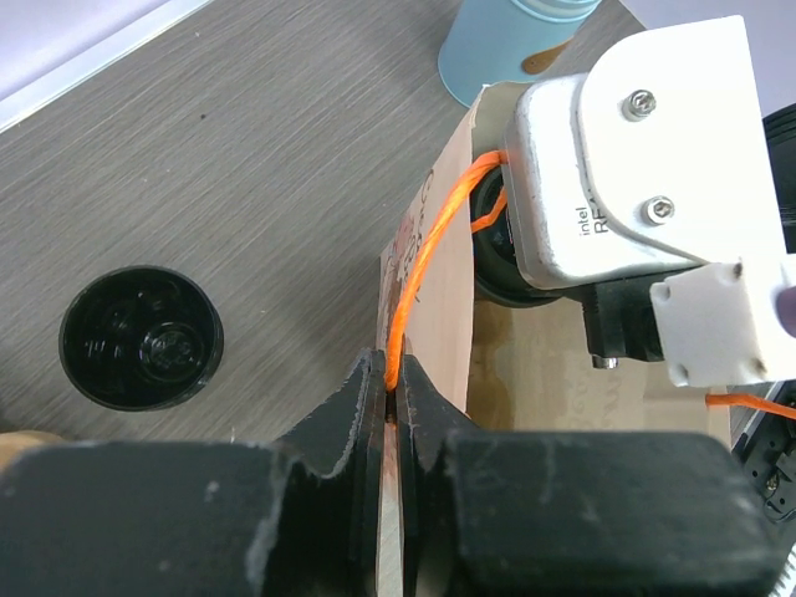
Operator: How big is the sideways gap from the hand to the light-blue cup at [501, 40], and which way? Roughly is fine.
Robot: right 0.10 metres
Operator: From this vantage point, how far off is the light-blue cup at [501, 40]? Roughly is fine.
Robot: 0.43 metres
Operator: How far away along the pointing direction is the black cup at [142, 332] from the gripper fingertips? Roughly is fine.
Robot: 0.14 metres
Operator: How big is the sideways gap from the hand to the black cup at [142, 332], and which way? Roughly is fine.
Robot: left 0.19 metres
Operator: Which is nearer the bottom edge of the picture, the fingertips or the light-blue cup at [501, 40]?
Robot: the fingertips
